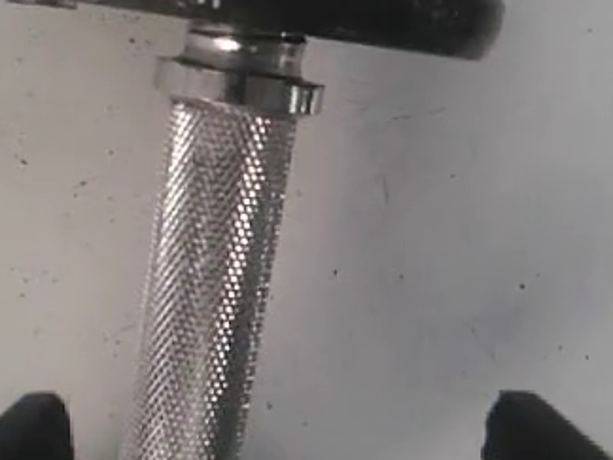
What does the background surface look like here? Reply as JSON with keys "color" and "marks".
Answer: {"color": "grey", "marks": "small dark specks"}
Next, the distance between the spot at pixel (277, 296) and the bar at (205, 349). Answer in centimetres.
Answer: About 7.7 cm.
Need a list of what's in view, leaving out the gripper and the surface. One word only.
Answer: Dumbbell
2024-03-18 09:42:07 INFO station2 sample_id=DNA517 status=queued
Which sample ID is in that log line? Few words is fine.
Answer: Sample ID DNA517
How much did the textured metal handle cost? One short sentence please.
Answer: The photo doesn't show what it cost, so I can't tell.
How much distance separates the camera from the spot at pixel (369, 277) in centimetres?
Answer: About 25.6 cm.
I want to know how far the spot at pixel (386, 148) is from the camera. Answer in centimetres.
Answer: About 25.0 cm.
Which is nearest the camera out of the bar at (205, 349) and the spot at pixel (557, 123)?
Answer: The bar at (205, 349).
